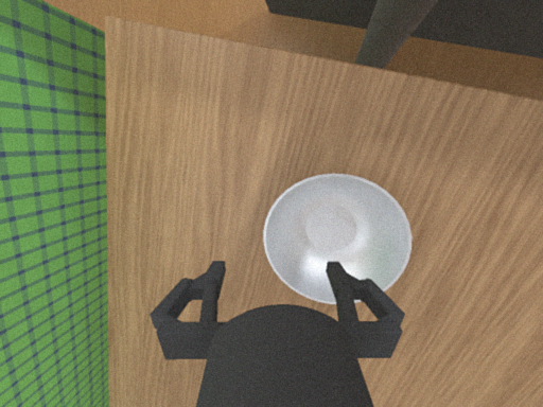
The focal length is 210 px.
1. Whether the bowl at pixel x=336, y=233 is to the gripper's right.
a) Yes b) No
a
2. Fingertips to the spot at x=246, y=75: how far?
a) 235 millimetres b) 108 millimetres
a
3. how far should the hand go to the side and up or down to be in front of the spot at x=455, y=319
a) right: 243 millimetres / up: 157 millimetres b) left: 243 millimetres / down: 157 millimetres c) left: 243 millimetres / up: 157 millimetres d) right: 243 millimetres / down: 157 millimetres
d
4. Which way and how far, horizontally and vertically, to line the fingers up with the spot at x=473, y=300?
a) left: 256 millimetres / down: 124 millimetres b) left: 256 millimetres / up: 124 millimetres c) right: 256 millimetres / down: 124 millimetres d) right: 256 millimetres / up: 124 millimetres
c
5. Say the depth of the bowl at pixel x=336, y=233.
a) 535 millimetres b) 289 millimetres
b
